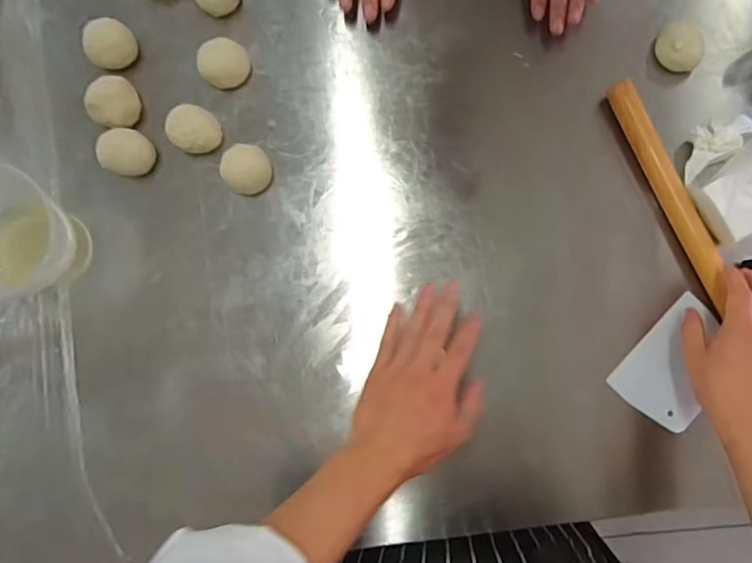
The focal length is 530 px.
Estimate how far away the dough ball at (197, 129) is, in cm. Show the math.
Edge pixels: (164, 129), (222, 129)
Physical size ≈ 5.7 cm
Apparent size = 222 - 164 = 58 px
Distance from the camera = focal length × physical size / apparent size = 530 × 5.7 / 58 = 52.1 cm
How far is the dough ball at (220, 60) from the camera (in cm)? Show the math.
Edge pixels: (196, 64), (251, 64)
Physical size ≈ 5.5 cm
Apparent size = 251 - 196 = 55 px
Distance from the camera = focal length × physical size / apparent size = 530 × 5.5 / 55 = 53.0 cm
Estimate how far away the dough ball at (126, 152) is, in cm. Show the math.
Edge pixels: (94, 152), (157, 152)
Physical size ≈ 6.1 cm
Apparent size = 157 - 94 = 63 px
Distance from the camera = focal length × physical size / apparent size = 530 × 6.1 / 63 = 51.3 cm
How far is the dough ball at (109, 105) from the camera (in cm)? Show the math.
Edge pixels: (83, 101), (141, 102)
Physical size ≈ 5.7 cm
Apparent size = √((141 - 83)² + (102 - 101)²) = 58 px
Distance from the camera = focal length × physical size / apparent size = 530 × 5.7 / 58 = 52.1 cm
